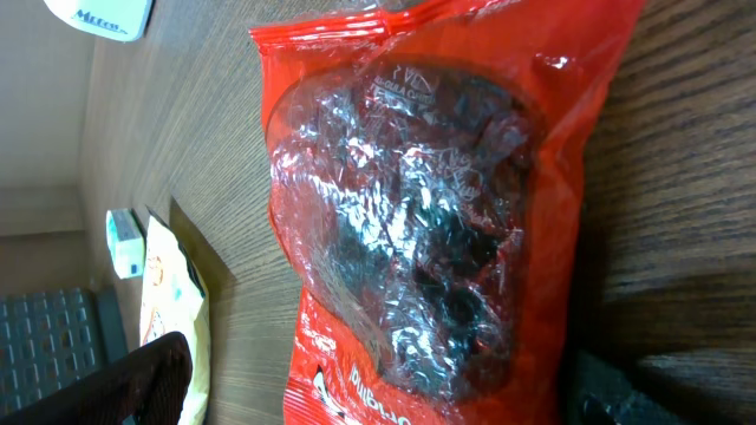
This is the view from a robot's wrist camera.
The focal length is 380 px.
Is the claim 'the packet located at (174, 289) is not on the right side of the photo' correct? Yes.
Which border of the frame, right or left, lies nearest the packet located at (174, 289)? Left.
